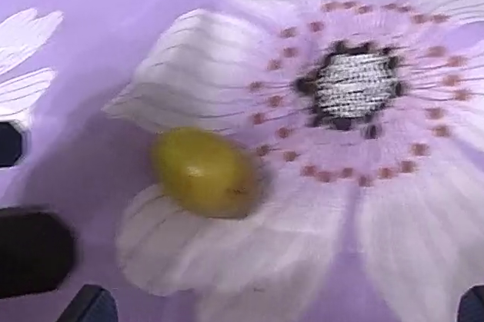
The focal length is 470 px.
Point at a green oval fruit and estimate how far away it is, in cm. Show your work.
Location: (204, 172)
Opposite edges: (191, 212), (220, 135)
Apparent size = √((220 − 191)² + (212 − 135)²) = 82 px
Real size ≈ 3.5 cm
Distance from the camera = focal length × real size / apparent size = 470 × 3.5 / 82 = 20.1 cm
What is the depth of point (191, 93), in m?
0.230
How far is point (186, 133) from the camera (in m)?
0.196
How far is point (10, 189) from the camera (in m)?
0.222
